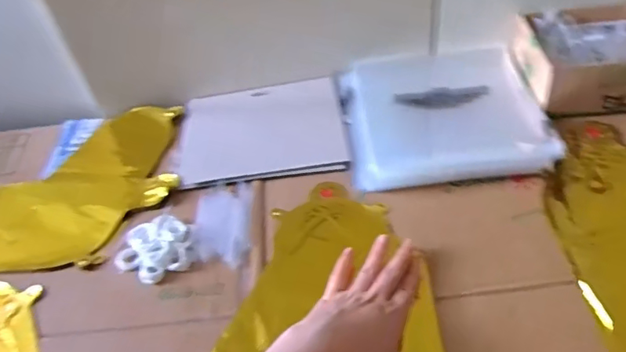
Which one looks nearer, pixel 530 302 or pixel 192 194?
pixel 530 302

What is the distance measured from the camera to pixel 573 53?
2.251 ft

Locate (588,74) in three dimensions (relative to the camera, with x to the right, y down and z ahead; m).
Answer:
(0.305, -0.112, 0.612)

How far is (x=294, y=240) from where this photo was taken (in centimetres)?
57.3

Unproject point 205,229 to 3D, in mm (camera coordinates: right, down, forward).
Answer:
(-114, 57, 591)

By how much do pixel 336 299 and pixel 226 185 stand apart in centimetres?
21.2

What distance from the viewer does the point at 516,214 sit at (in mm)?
560

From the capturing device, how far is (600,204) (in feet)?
1.812

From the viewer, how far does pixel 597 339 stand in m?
0.467

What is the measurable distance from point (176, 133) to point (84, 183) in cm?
13.1

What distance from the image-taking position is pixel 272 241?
576 mm

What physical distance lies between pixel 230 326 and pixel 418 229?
0.688 feet

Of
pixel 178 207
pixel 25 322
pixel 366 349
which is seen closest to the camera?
pixel 366 349

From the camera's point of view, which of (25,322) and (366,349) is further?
(25,322)

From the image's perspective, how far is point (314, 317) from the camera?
0.461 metres

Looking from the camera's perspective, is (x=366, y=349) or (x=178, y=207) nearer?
(x=366, y=349)

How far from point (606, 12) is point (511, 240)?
365 mm

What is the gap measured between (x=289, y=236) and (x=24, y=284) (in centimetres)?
28.8

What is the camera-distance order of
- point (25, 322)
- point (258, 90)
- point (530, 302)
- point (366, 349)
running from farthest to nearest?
point (258, 90) → point (25, 322) → point (530, 302) → point (366, 349)

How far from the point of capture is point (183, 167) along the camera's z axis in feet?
2.182

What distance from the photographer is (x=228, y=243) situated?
57.8cm

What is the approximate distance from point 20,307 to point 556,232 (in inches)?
21.36

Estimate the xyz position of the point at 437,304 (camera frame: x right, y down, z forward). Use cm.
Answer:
(11.4, 11.7, 50.5)
